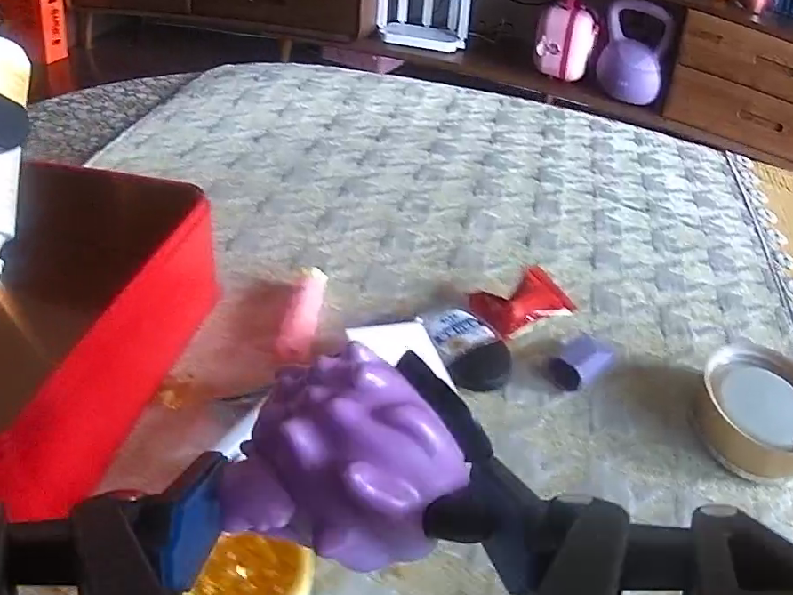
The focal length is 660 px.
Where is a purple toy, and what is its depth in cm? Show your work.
Pixel: (357, 452)
Opposite edges: (311, 546), (401, 373)
Span in the image = √((401 − 311)² + (546 − 373)²) = 195 px
True span ≈ 3.7 cm
Distance = focal length × true span ÷ span in the image = 660 × 3.7 ÷ 195 = 12.5 cm
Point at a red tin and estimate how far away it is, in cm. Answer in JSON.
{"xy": [155, 275], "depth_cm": 27.0}
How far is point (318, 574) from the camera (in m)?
0.226
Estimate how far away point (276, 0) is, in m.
1.712
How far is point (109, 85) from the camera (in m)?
0.600
